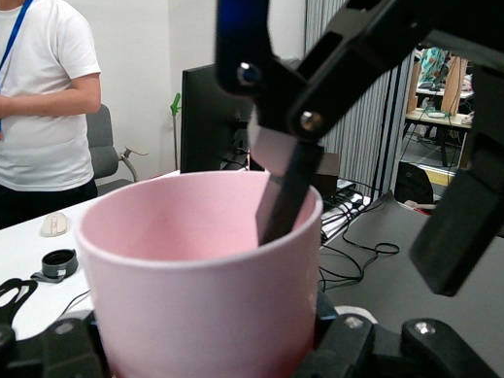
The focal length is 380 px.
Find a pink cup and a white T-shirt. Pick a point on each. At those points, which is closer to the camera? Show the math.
Pink cup: at (198, 306), depth ~ 8.3 cm
White T-shirt: at (43, 153), depth ~ 115.3 cm
Depths: 8.3 < 115.3
Closer to the camera: pink cup
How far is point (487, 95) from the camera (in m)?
0.13
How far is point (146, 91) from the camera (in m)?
2.55
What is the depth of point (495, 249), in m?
0.99
